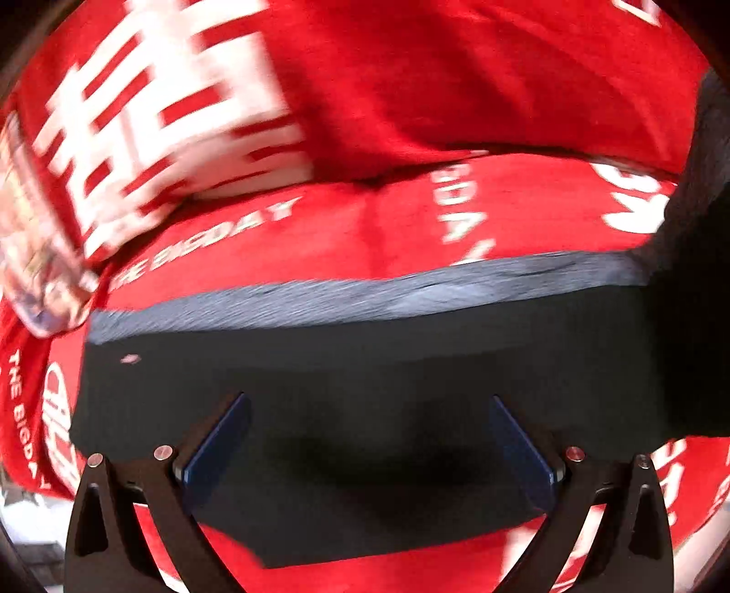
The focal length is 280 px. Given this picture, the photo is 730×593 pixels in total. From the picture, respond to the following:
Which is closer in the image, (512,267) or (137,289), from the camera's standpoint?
(512,267)

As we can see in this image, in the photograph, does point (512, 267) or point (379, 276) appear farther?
point (379, 276)

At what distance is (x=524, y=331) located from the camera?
185mm

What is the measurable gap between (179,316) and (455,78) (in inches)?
12.43

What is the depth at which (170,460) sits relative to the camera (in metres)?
0.06

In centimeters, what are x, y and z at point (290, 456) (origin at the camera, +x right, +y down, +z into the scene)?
(-5.3, 9.9, 16.9)

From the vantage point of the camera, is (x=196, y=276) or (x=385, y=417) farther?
(x=196, y=276)

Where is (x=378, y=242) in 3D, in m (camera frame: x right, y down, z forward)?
(0.009, -0.065, 0.265)

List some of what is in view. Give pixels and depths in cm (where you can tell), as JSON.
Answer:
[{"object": "black pants", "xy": [365, 356], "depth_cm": 19.5}, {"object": "grey band", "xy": [347, 297]}]

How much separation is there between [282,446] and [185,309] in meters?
0.14

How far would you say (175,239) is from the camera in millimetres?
287

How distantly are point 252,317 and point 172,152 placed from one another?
0.622 ft

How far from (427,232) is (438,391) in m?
0.14

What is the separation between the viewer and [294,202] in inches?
11.49

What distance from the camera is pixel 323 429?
17.7cm

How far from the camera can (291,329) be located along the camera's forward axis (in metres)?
0.21

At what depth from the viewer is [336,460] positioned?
0.17 meters

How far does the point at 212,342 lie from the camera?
207 millimetres
